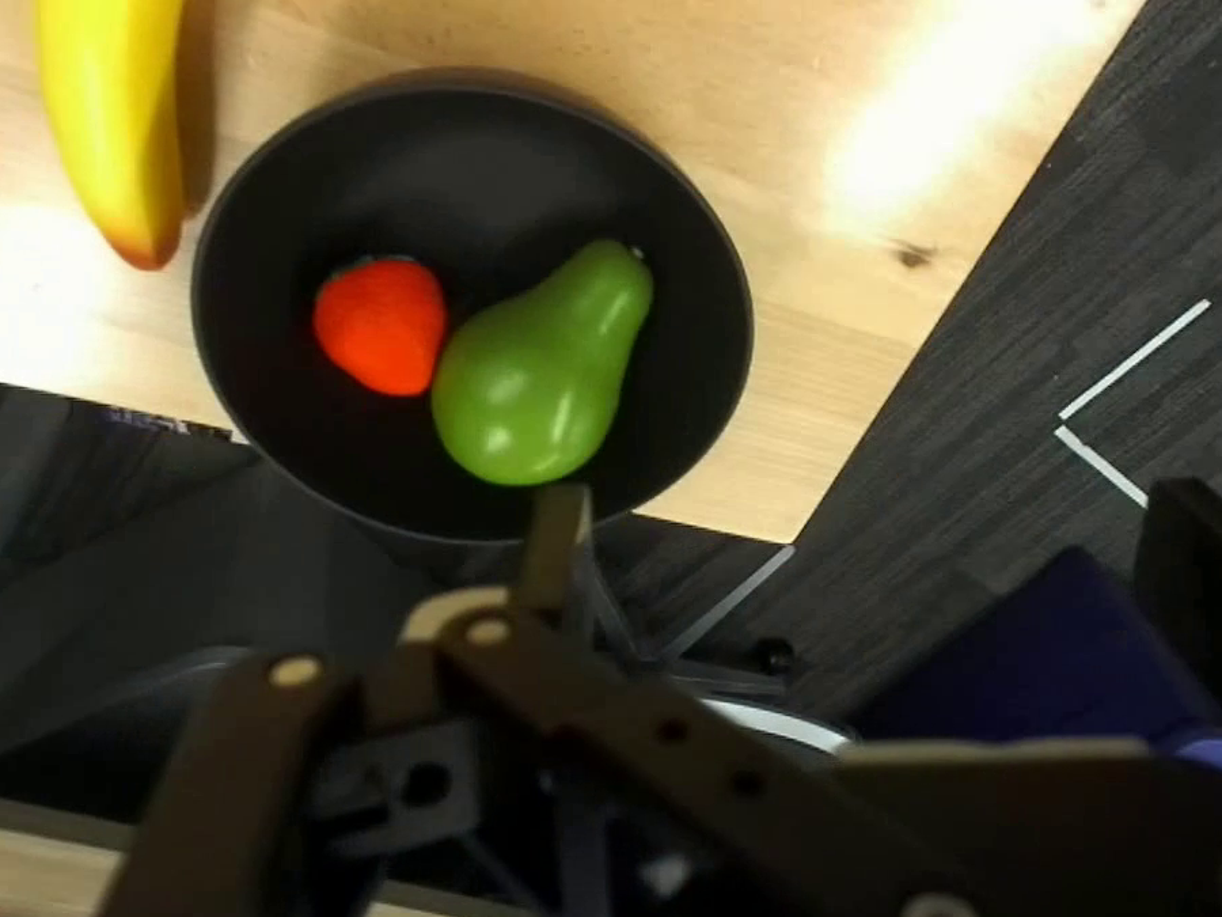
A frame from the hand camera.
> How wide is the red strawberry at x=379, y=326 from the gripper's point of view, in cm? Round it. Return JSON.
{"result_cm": 5}
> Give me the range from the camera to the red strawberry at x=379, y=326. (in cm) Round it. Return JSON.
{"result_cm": 36}
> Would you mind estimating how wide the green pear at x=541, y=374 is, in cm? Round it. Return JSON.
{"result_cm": 6}
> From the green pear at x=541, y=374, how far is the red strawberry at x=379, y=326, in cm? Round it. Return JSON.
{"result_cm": 6}
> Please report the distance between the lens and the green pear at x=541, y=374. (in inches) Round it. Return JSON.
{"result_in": 14}
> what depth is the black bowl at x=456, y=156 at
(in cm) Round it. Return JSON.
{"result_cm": 35}
